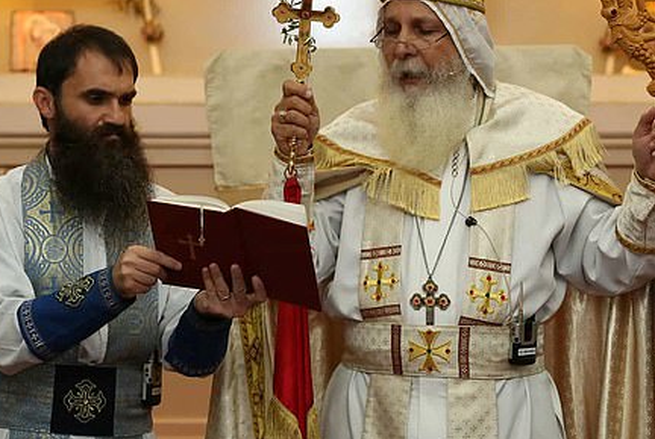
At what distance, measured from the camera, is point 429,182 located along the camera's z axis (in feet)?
12.8

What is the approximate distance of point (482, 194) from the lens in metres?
3.87

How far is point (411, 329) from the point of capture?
12.4 ft

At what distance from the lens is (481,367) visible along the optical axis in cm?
378

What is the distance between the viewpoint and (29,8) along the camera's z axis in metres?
7.64

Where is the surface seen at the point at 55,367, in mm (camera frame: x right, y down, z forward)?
(-609, 331, 3468)

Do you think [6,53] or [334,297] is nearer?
[334,297]

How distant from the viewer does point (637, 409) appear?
4068 millimetres

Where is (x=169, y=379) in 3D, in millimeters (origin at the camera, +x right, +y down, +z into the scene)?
(-672, 679, 6590)

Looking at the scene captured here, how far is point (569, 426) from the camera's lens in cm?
415

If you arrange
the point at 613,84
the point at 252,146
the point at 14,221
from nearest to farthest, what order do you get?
the point at 14,221 → the point at 252,146 → the point at 613,84

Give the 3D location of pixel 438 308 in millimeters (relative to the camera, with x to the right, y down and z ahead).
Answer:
(270, 215, 3785)

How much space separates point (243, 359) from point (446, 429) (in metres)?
0.57

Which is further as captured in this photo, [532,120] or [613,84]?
[613,84]

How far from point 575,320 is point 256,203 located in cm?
133

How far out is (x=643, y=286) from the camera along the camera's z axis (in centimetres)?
402

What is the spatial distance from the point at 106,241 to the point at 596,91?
4.01m

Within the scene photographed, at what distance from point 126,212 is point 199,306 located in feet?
1.05

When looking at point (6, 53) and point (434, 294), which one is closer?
point (434, 294)

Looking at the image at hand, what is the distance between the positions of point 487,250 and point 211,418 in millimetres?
845

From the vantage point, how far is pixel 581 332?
4.19 m

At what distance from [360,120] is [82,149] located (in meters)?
0.86

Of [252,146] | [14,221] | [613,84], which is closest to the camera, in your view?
[14,221]
